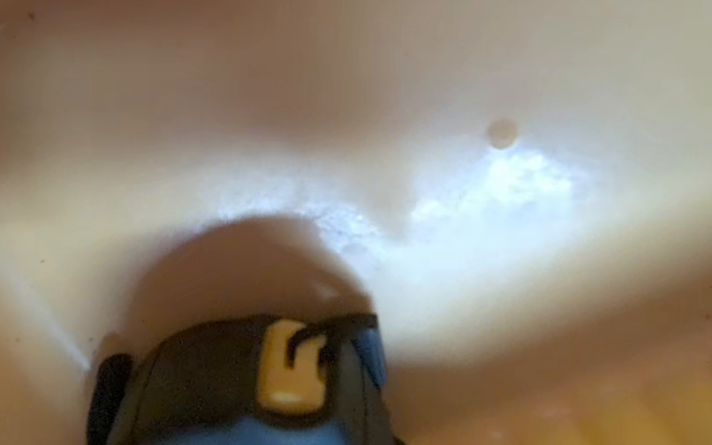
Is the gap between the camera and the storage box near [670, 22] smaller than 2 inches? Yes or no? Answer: no
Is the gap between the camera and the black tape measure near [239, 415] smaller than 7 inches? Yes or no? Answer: yes
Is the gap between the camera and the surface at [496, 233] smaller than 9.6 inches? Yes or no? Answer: yes
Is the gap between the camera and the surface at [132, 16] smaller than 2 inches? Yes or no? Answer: no
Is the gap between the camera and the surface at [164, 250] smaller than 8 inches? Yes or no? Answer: yes
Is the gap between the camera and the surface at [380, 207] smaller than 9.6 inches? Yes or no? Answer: yes
